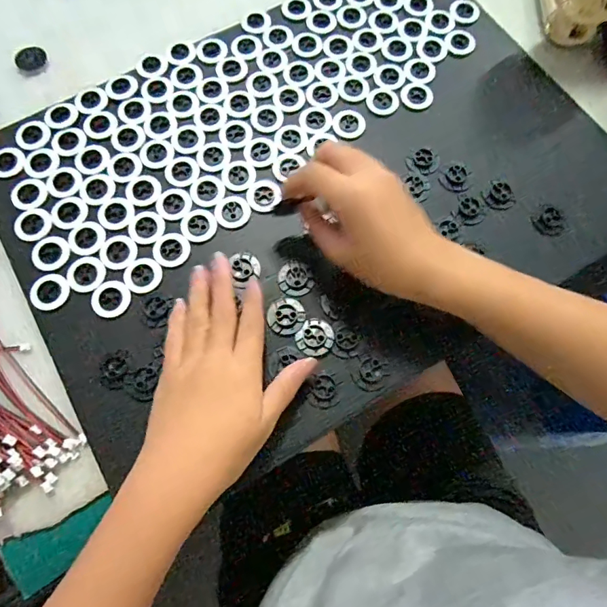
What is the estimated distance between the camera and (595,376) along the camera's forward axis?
0.284 m

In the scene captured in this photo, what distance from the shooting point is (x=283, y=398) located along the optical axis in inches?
11.14

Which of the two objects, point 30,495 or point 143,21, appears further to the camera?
point 143,21

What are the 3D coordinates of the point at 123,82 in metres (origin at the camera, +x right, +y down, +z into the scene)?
(-0.159, -0.196, 0.384)

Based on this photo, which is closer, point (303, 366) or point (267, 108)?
point (303, 366)

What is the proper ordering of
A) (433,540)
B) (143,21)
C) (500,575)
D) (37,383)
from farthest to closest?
(143,21), (433,540), (37,383), (500,575)

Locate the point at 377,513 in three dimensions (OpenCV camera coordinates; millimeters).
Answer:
(69, 195, 401)

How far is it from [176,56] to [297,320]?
27.2 centimetres

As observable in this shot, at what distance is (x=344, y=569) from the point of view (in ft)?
1.133

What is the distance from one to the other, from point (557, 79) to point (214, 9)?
1.075 feet

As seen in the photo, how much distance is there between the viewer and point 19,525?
0.283 m

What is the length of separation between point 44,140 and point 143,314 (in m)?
0.183

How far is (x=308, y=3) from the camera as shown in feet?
1.360

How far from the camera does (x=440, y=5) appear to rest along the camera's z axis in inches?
16.39

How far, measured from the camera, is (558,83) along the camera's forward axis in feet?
1.297

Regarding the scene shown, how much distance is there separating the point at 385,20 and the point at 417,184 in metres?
0.179

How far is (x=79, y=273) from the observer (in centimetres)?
32.9

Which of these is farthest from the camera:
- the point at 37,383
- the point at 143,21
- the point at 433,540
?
the point at 143,21

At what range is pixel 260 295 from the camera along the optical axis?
313 mm

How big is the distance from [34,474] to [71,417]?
0.131ft

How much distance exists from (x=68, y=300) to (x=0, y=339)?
0.178 ft

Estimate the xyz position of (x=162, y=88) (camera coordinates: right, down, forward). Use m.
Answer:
(-0.125, -0.190, 0.383)
